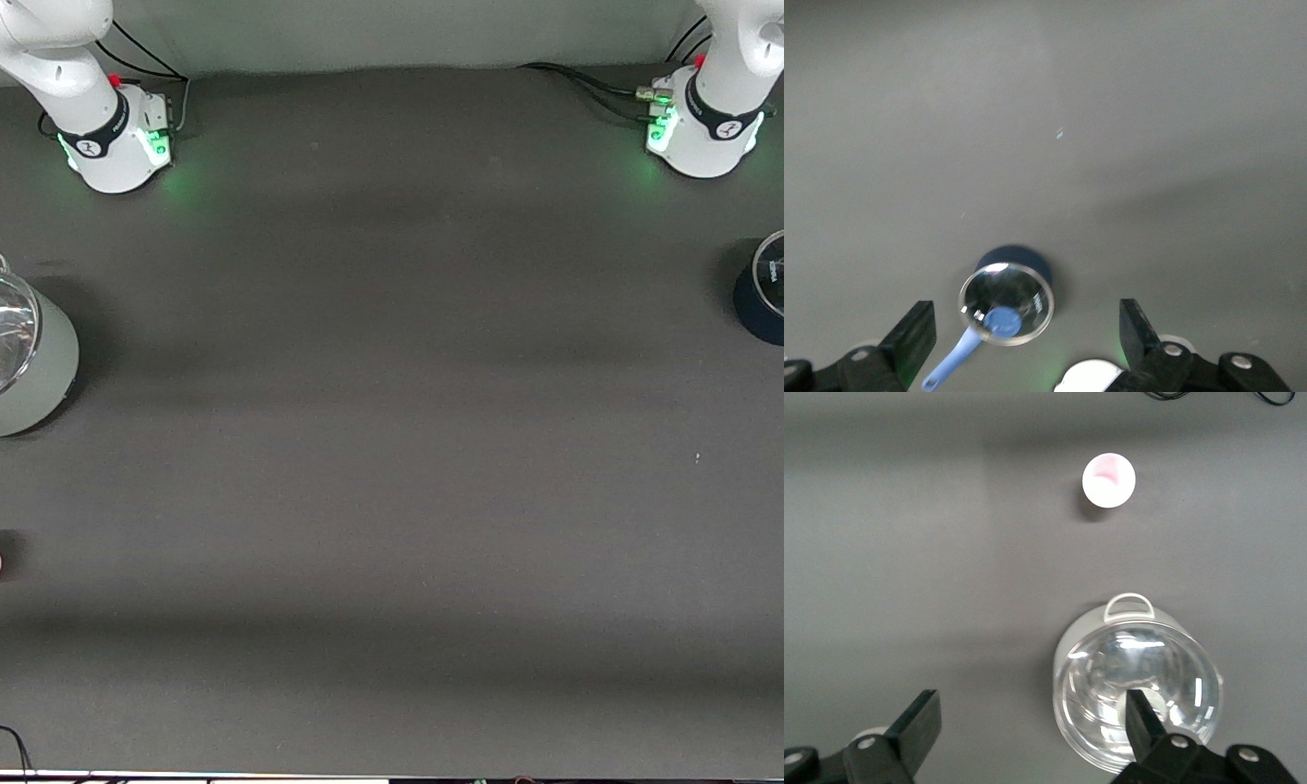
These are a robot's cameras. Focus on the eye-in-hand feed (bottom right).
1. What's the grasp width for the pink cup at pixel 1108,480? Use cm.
8.1 cm
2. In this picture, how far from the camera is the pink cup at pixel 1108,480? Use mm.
532 mm
